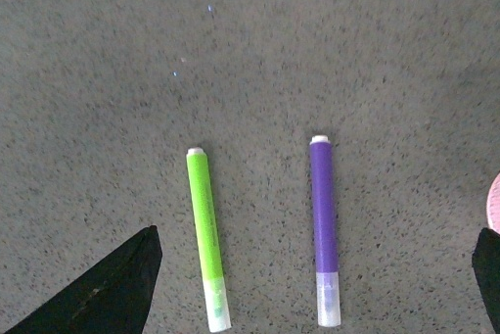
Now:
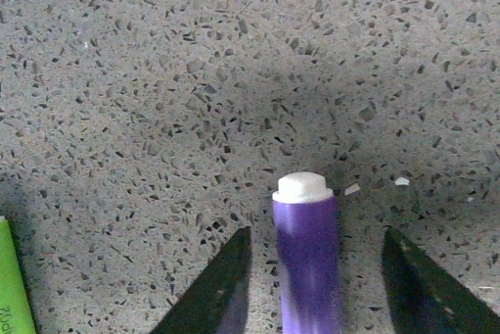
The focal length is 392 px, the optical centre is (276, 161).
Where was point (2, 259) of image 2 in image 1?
[206, 166]
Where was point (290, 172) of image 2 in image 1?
[316, 135]
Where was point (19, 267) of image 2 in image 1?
[208, 173]
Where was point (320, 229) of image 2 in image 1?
[327, 149]
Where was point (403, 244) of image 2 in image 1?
on the gripper
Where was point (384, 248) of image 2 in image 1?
on the gripper
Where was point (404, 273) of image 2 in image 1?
on the gripper
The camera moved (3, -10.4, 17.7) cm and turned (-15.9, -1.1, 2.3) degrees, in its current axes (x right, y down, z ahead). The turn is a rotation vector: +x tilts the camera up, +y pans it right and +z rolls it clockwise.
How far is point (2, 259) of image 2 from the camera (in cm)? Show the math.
Same point in image 1: (206, 166)
Lens distortion: small
Corrected for the turn = (206, 166) rotated by (15.9, 1.1, -2.3) degrees = (210, 58)
Disparity in x = 210 − 2 = 208 px
Pixels from centre = 210 − 276 = -66 px
Depth = (focal length × move right − pixels from centre × move ahead) ÷ disparity = (392 × 3 − (-66) × 17.7) ÷ 208 = (1176 − (-1168.2)) ÷ 208 = 2344.2 ÷ 208 = 11.3 cm
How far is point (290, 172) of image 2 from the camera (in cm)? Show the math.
Same point in image 1: (316, 135)
Lens distortion: small
Corrected for the turn = (316, 135) rotated by (15.9, 1.1, -2.3) degrees = (323, 19)
Disparity in y = 19 − 172 = -153 px
Pixels from centre = 19 − 161 = -142 px
Depth = (focal length × move down − pixels from centre × move ahead) ÷ disparity = (392 × (-10.4) − (-142) × 17.7) ÷ (-153) = (-4076.8 − (-2513.4)) ÷ (-153) = -1563.4 ÷ (-153) = 10.2 cm
